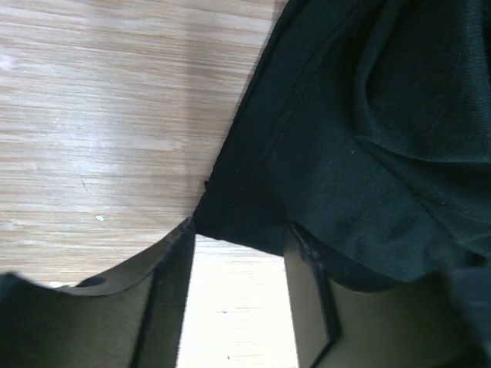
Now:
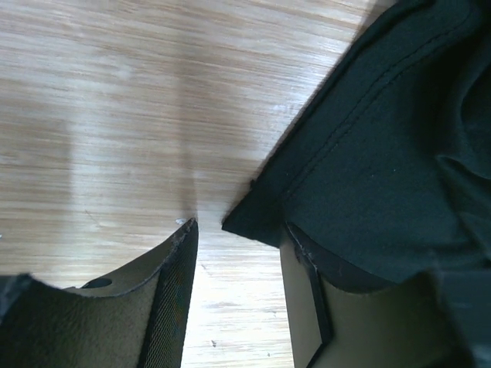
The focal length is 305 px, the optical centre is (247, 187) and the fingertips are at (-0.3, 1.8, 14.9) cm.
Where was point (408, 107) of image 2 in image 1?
[334, 88]
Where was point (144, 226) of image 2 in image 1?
[63, 223]
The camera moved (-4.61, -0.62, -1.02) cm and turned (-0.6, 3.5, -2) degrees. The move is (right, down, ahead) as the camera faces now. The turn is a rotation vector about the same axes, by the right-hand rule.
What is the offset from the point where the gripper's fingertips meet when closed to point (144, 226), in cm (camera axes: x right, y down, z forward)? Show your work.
Same point in image 1: (63, 223)
Lens distortion: small
With the camera's turn undone = (63, 223) rotated by (0.6, -3.5, 2) degrees = (36, 214)
Parallax in x = 36 - 144 = -108 px
Pixels from centre = 36 - 247 = -211 px
Depth = (focal length × move right - pixels from centre × move ahead) / parallax = (305 × (-4.61) - (-211) × (-1.02)) / (-108) = (-1406.05 - 215.22) / (-108) = -1621.27 / (-108) = 15.0 cm
Right of the camera = (x - centre x) × depth / focal length = (144 - 247) × 15.0 / 305 = -5.1 cm
Down from the camera = (y - centre y) × depth / focal length = (226 - 187) × 15.0 / 305 = 1.9 cm
From the fingertips = (right, down, depth) - fingertips = (-5.1, 1.9, 15.0) - (-0.3, 1.8, 14.9) = (-4.8, 0.1, 0.1) cm
Is that point where the fingertips would close? maybe
